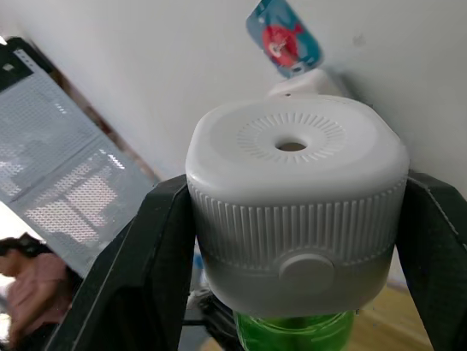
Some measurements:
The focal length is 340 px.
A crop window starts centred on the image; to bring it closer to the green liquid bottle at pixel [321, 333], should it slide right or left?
Right
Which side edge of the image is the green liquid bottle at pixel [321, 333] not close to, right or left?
Left
